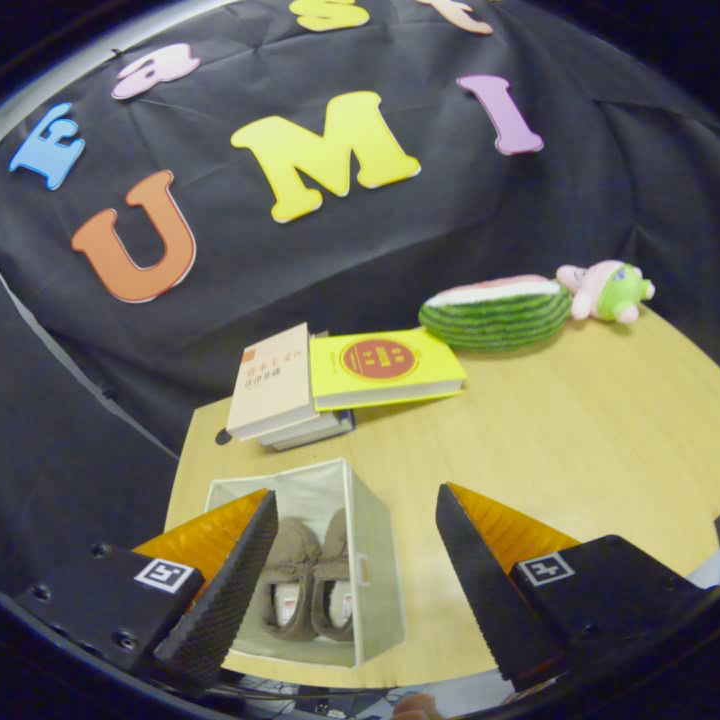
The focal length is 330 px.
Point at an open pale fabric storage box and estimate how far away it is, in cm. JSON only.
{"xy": [373, 561], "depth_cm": 28.9}
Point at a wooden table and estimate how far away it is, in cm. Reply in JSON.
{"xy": [582, 449], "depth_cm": 37.9}
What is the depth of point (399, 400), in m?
0.55
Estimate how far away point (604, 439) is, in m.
0.37
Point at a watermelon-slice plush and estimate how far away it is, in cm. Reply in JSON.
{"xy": [497, 311], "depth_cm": 53.4}
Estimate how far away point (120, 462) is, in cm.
80.4
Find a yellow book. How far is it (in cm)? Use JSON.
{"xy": [388, 369], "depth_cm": 56.9}
